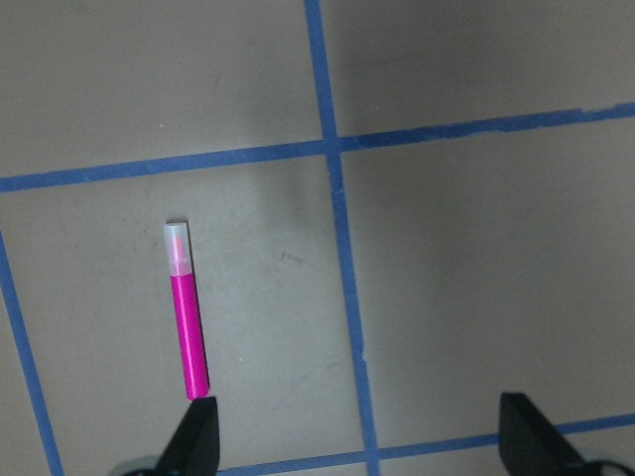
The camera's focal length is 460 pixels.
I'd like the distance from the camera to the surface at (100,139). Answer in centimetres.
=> That's 31.2cm.
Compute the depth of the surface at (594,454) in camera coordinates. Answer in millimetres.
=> Its depth is about 369mm.
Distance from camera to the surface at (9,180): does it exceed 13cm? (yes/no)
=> Yes
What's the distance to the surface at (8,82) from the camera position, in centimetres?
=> Roughly 30.3cm from the viewpoint.
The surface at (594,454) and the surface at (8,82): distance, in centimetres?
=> Roughly 51.4cm.
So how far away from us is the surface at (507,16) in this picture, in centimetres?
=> I'd say 30.5cm.
